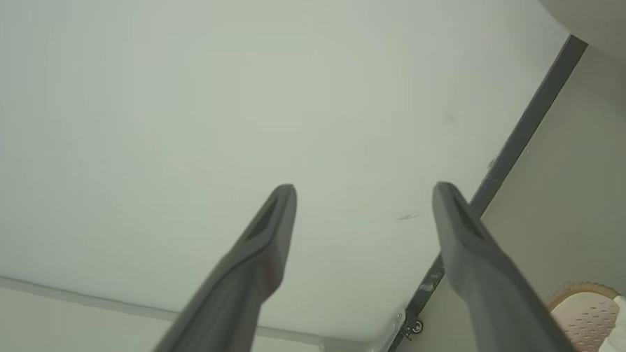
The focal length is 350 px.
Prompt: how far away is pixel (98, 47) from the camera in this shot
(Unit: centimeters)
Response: It's about 69.0 centimeters away.

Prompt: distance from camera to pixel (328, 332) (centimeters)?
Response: Roughly 107.1 centimeters.

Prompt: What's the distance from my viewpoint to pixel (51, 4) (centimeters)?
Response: Roughly 65.6 centimeters from the viewpoint.

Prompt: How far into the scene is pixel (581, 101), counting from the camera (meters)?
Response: Its depth is about 0.635 meters.

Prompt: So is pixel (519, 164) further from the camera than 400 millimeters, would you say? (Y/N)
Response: Y

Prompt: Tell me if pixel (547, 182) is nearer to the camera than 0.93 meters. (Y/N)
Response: Y

